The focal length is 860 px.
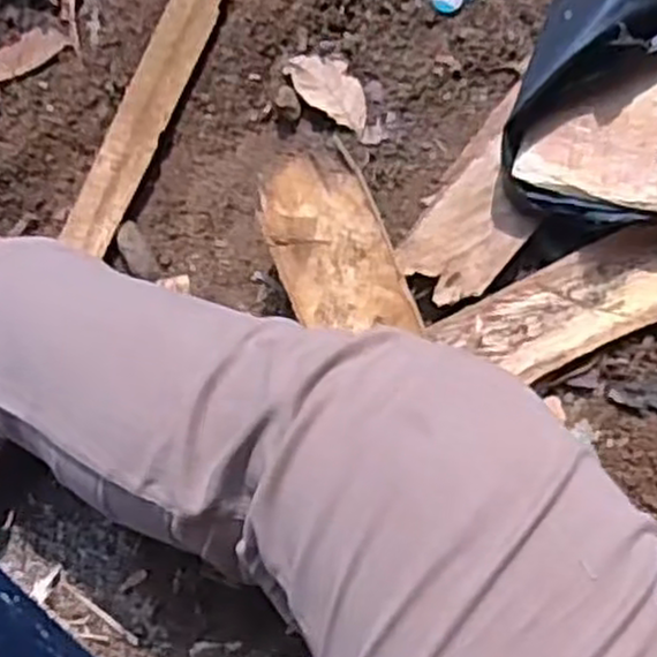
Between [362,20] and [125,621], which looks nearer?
[125,621]

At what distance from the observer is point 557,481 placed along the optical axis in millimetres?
371

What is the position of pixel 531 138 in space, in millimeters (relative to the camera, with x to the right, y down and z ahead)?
(140, -126, 597)

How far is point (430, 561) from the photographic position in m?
0.359

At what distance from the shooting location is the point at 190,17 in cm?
69.4

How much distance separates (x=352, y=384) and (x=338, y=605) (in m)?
0.108

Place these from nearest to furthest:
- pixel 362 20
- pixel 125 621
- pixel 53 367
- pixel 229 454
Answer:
pixel 229 454, pixel 53 367, pixel 125 621, pixel 362 20

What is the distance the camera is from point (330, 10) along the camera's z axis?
2.244 ft

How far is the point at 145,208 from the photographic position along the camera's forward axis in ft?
2.213

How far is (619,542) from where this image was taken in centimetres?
36.2

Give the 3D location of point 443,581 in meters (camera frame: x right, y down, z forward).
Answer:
(0.049, 0.108, 0.354)

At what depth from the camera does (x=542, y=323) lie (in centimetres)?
59.9

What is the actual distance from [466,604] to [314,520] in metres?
0.088

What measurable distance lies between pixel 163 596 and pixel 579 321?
349 millimetres

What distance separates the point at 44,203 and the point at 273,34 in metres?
0.221

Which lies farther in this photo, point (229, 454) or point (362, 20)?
point (362, 20)

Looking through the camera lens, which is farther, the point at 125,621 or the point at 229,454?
the point at 125,621

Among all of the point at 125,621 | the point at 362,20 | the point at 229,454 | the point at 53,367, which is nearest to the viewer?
the point at 229,454

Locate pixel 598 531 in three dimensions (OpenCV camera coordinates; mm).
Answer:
(119, 89, 361)

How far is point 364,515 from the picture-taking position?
38.3cm

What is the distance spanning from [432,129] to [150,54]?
0.220 m

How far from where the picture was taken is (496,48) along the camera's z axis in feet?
2.175

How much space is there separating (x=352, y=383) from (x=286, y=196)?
21.7 cm
